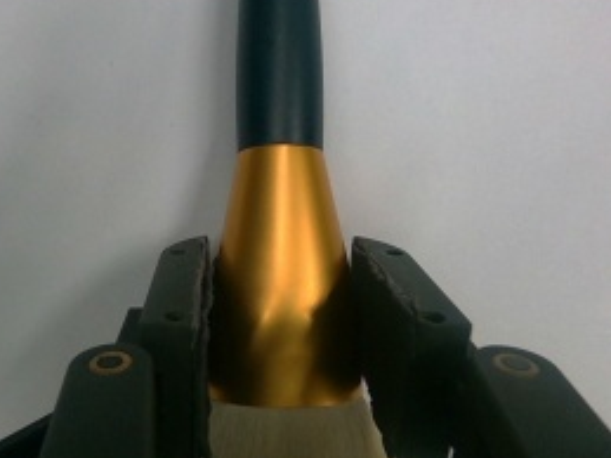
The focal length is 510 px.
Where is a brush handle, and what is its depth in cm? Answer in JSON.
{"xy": [279, 55], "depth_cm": 8.6}
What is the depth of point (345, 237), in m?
0.115
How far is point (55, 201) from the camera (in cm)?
11.4
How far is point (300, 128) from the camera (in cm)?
8.5
